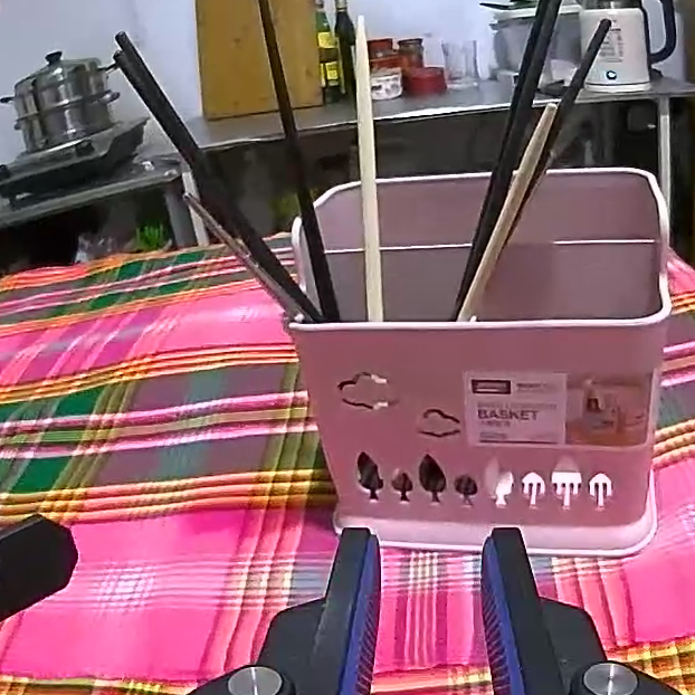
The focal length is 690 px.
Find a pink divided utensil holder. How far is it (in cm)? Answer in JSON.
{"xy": [513, 417], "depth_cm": 25.7}
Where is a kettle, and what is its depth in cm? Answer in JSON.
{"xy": [625, 64], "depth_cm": 123.7}
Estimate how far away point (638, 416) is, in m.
0.246
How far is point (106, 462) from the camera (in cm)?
38.2
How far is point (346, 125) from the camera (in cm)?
126.7
